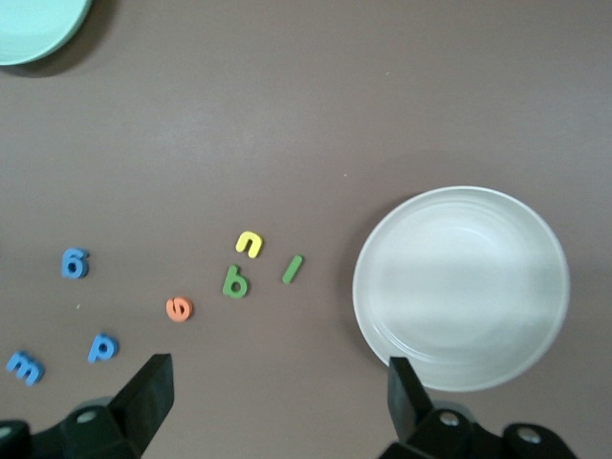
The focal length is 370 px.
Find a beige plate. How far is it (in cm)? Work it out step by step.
Position in the image: (461, 288)
Opposite edges: (369, 235), (553, 339)
Apparent size = √((553 − 369)² + (339 − 235)²) = 211 px
True size ≈ 20.1 cm
Depth = focal length × true size / apparent size = 370 × 20.1 / 211 = 35.2 cm
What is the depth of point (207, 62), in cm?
37.5
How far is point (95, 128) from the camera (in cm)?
39.1
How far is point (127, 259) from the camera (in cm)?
40.2
